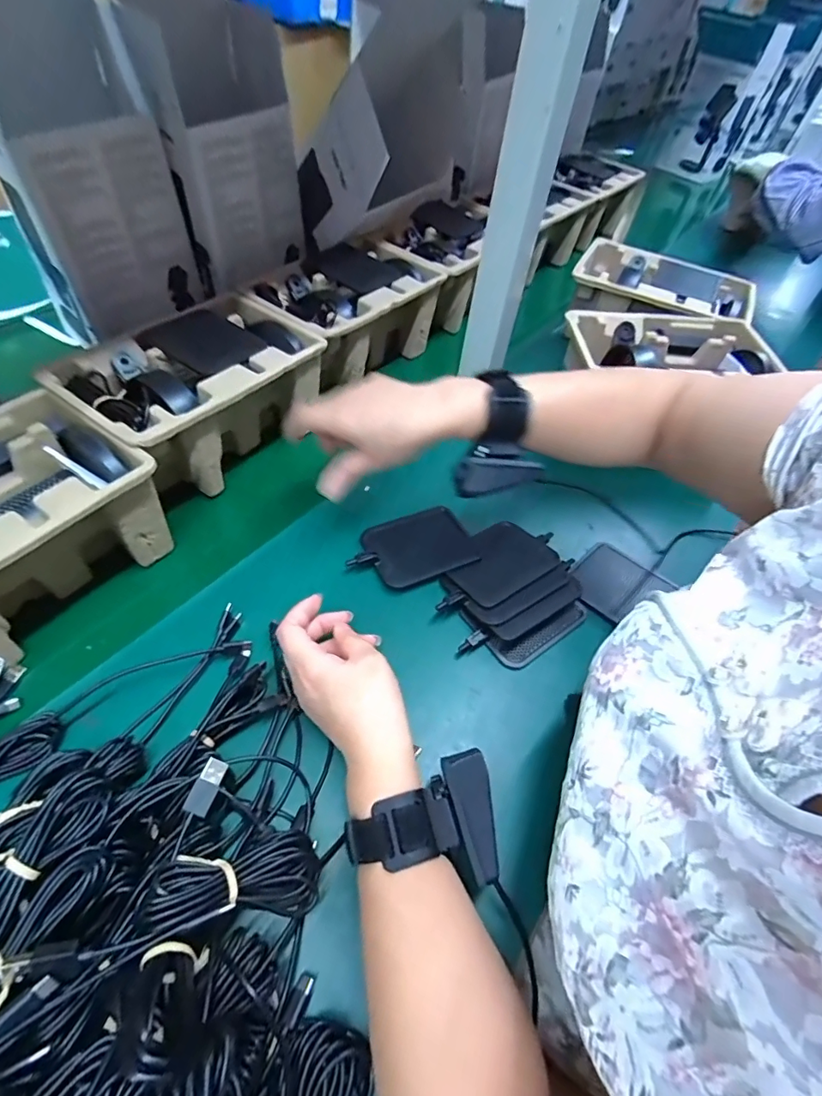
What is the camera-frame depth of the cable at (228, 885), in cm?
26.8
